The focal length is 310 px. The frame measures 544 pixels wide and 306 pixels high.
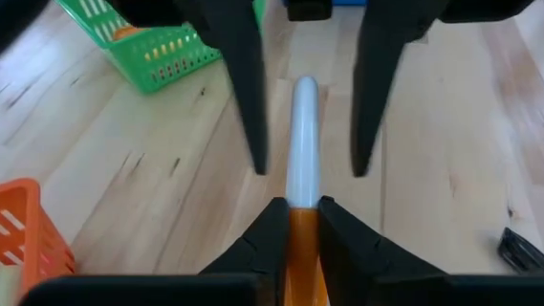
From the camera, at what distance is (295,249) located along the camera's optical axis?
0.313ft

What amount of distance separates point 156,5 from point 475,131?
0.225 meters

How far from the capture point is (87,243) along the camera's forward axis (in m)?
0.180

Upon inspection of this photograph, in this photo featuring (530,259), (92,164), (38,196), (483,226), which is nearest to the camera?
(38,196)

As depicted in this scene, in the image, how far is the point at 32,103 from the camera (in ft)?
0.845

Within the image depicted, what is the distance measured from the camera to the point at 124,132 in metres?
0.234

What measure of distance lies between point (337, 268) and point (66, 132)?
23.7 cm

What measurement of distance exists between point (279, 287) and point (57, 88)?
289 mm

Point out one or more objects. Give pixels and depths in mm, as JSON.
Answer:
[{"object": "marker", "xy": [303, 138], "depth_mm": 116}]

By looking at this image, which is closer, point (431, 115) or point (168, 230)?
point (168, 230)

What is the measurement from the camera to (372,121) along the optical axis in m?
0.104

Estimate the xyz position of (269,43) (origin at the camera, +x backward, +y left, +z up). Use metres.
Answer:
(-0.301, 0.003, 0.106)

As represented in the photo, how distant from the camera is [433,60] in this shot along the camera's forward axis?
0.912ft

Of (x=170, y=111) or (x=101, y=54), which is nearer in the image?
(x=170, y=111)

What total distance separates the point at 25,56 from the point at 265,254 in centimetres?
35.1

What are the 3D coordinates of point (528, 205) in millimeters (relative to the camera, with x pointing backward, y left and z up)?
(-186, -157, -32)

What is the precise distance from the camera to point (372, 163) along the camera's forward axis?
0.685 feet

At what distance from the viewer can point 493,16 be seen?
0.138 metres
